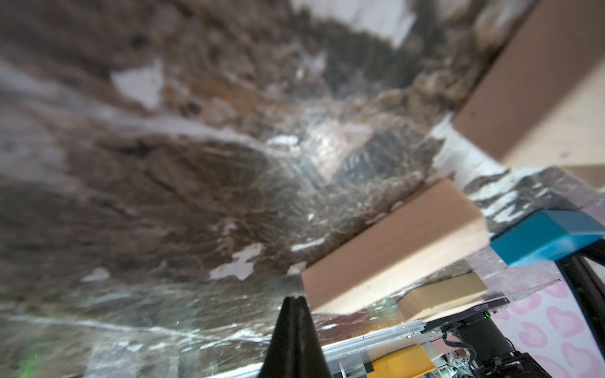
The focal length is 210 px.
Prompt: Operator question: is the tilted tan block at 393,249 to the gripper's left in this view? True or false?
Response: False.

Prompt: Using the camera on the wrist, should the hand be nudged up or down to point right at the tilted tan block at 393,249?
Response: Shift up, then it points at the tilted tan block at 393,249.

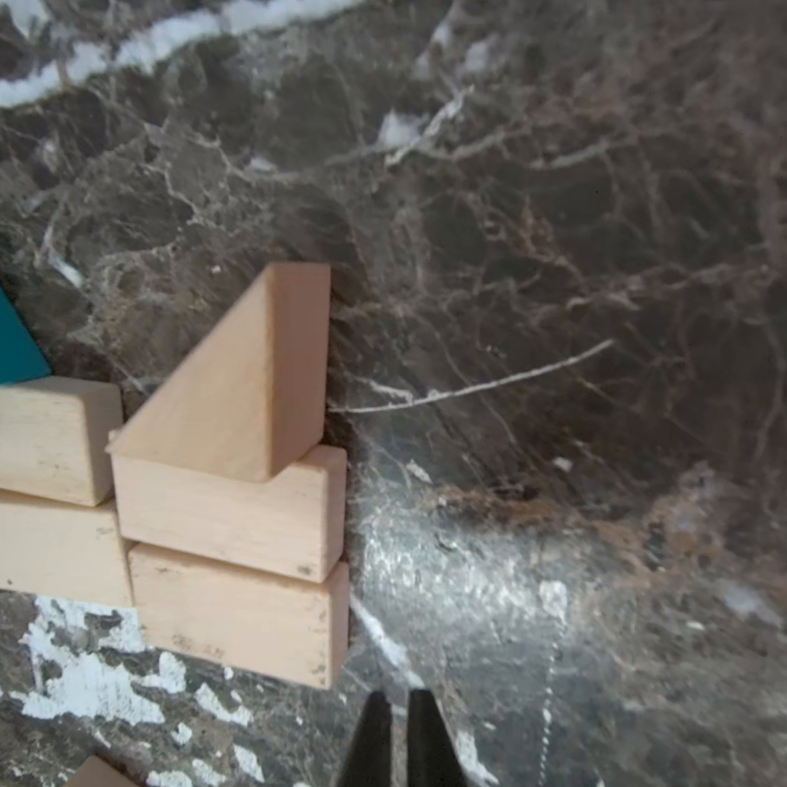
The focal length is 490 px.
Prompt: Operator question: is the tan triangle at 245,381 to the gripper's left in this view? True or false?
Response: True.

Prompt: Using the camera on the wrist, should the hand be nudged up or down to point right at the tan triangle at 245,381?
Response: Shift up, then it points at the tan triangle at 245,381.

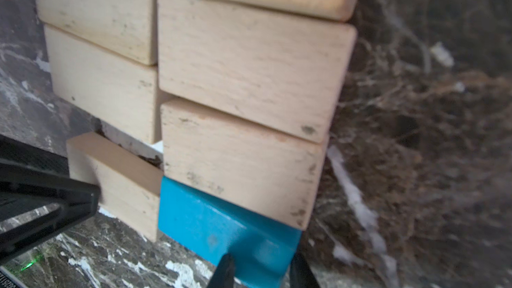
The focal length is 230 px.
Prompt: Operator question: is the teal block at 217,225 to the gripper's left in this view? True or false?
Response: True.

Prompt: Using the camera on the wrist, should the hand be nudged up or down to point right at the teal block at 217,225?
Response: Shift up, then it points at the teal block at 217,225.

